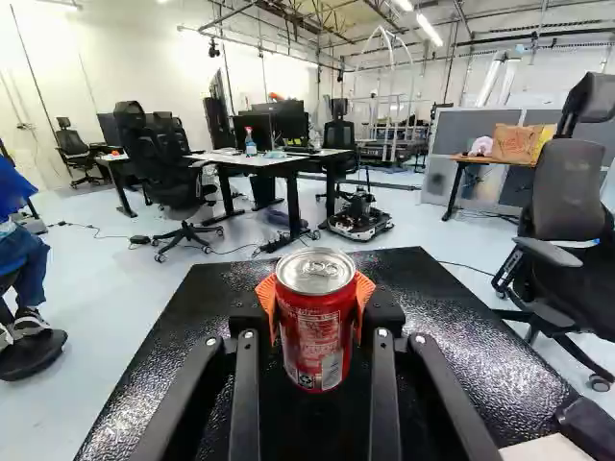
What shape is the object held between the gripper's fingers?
It is a cylinder with a round, flat top.
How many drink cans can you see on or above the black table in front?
There is one drink can.
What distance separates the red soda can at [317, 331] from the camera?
roughly 15 centimeters
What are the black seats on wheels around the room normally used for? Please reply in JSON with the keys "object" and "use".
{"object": "office chair", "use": "sitting on while working at a desk"}
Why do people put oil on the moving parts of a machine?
Oil reduces friction, so the parts move smoothly and wear out more slowly.
